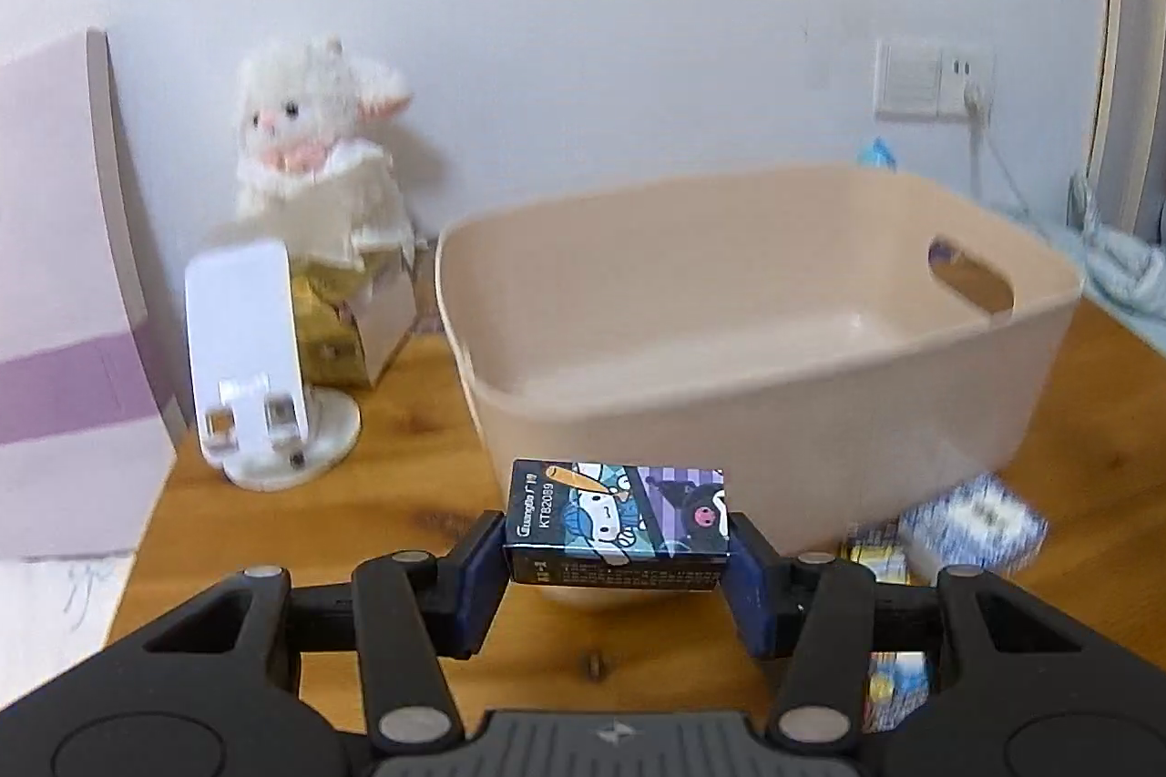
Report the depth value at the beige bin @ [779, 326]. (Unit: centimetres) about 45.1 cm
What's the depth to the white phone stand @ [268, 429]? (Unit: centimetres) about 32.6 cm
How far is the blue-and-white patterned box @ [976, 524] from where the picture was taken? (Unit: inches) about 10.8 in
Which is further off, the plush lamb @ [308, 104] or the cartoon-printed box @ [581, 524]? the plush lamb
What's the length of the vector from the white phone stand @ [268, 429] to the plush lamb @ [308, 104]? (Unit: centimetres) about 28.1 cm
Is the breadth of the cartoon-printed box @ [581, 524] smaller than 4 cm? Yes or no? yes
